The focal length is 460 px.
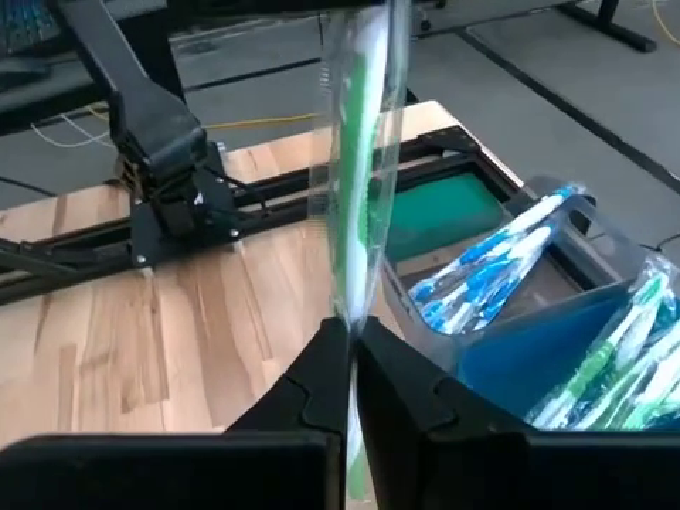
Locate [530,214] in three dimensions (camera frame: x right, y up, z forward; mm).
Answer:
(176, 37, 437)

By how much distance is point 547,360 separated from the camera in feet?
1.236

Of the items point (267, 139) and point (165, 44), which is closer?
point (165, 44)

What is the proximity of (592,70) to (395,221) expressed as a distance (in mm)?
2569

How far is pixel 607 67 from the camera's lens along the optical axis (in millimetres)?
2540

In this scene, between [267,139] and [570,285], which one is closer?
[570,285]

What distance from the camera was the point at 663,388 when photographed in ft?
1.041

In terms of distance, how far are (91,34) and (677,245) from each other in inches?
73.53

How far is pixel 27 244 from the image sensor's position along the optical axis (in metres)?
0.466

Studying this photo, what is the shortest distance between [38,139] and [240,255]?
254.9cm

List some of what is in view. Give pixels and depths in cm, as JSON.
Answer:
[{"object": "blue bin", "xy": [558, 340], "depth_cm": 36.9}]

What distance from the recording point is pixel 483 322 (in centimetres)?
42.3

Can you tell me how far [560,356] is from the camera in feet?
1.235

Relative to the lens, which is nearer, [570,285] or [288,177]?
[570,285]

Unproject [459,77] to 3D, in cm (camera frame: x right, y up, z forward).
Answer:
(66.6, 99.6, 261.3)

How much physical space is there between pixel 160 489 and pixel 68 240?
58.3cm

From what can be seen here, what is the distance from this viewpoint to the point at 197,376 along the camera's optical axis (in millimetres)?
416

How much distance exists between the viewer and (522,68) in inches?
102.66
